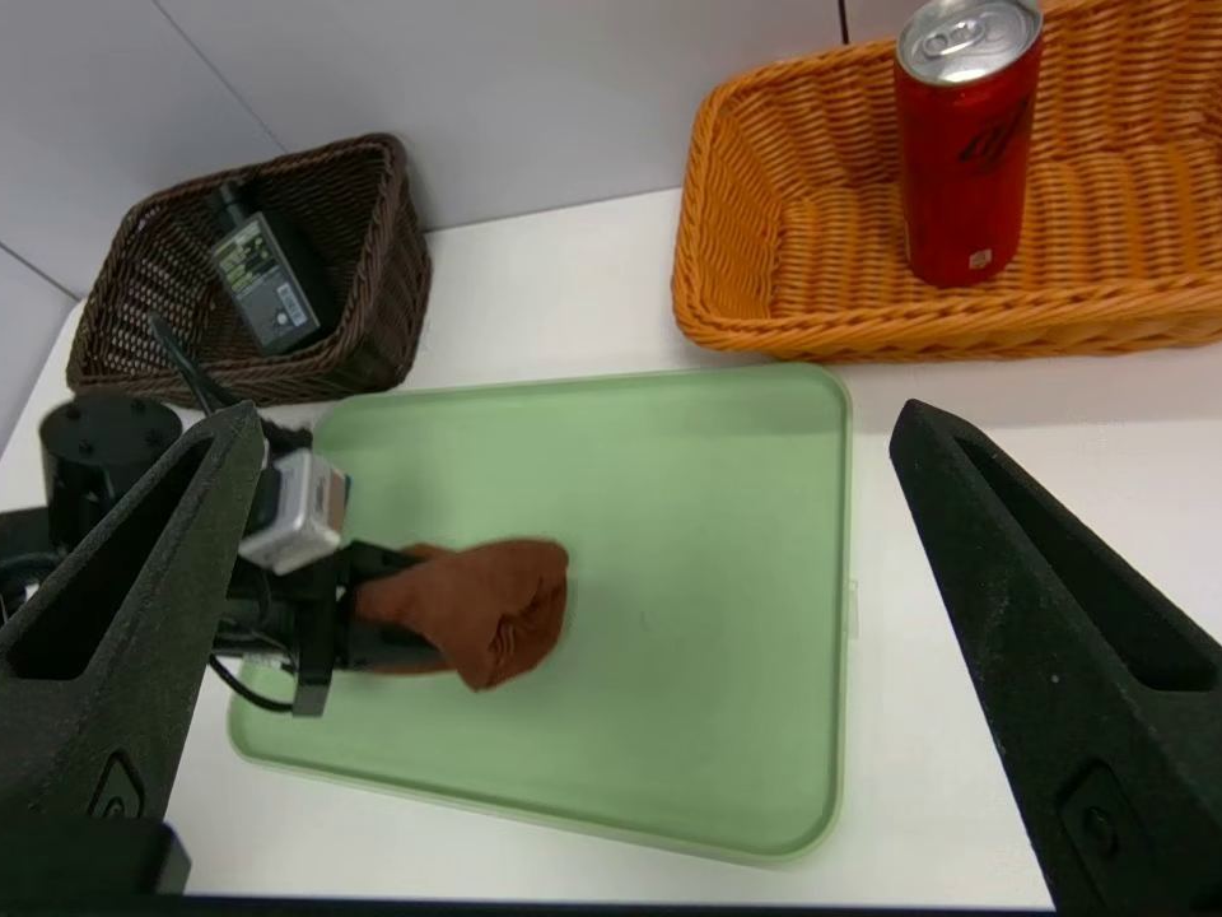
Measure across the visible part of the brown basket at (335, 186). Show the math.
Physical size ~ 29.6 cm
Edges: (78, 331), (425, 250)
Size in the image = sqrt((425 - 78)**2 + (331 - 250)**2) = 356 px
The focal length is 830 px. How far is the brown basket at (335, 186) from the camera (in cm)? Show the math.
Depth = focal length * physical size / size in the image = 830 * 29.6 / 356 = 69.0 cm
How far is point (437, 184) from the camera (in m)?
0.646
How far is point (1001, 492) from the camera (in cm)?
9.6
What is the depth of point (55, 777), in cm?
6.3
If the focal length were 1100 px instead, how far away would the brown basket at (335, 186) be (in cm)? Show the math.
Depth = focal length * physical size / size in the image = 1100 * 29.6 / 356 = 91.5 cm
